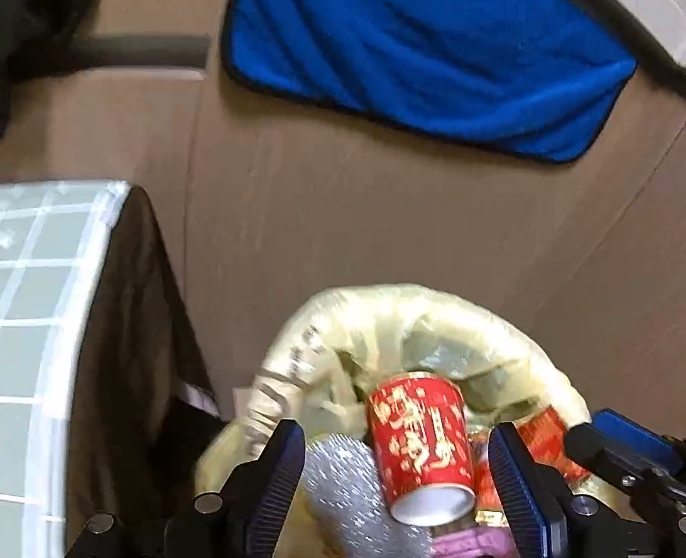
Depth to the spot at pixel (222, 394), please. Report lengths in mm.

499 mm

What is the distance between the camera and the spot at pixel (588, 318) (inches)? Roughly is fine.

15 in

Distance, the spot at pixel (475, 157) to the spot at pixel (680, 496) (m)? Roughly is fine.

0.32 m

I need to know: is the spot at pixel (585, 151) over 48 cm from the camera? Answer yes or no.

no

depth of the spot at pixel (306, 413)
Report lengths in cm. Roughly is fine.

19 cm

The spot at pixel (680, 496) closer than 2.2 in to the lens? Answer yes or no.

no

